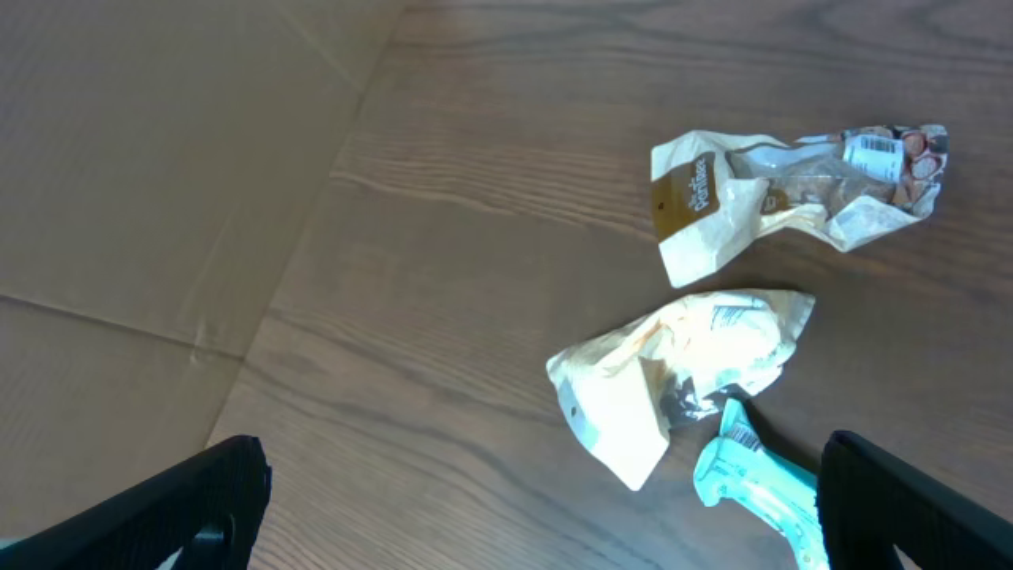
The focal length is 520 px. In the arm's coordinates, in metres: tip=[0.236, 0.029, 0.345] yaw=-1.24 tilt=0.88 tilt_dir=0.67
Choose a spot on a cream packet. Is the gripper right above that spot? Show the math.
Cream packet: at (846, 184)
Spot straight below the gripper: (673, 475)
Error right in the picture ≈ 0.148 m
Error up in the picture ≈ 0.202 m
Picture right, in the arm's axes = (cos(yaw), sin(yaw)) = (cos(-1.24), sin(-1.24)) = (0.325, -0.946)
Picture up, in the arm's axes = (-sin(yaw), cos(yaw)) = (0.946, 0.325)
Move = error right × picture right + error up × picture up = 0.148 × (0.325, -0.946) + 0.202 × (0.946, 0.325) = (0.239, -0.074) m
Target = tip + move = (0.236, 0.029) + (0.239, -0.074) = (0.475, -0.045) m
Length of the move = √(0.239² + (-0.074)²) = 0.250 m
Lined up (within 0.02 m)? 0.250 ≥ 0.02, so no
